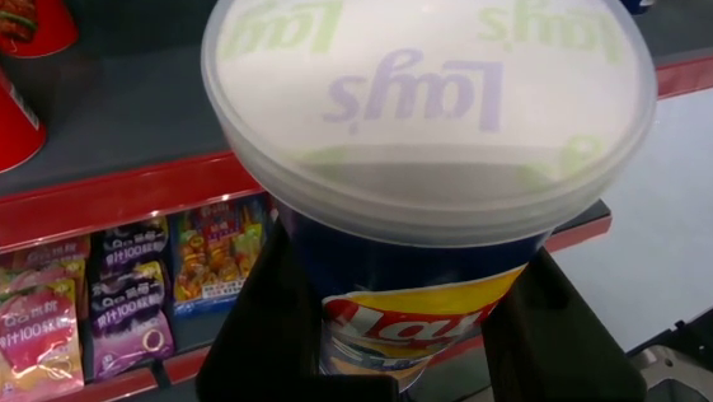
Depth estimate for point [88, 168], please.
0.30 meters.
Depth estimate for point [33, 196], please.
0.29 meters.
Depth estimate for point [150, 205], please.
0.32 meters.
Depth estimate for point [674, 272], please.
1.35 meters.
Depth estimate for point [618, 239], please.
1.39 meters.
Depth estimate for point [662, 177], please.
1.55 meters.
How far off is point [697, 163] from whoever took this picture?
1.61 meters.
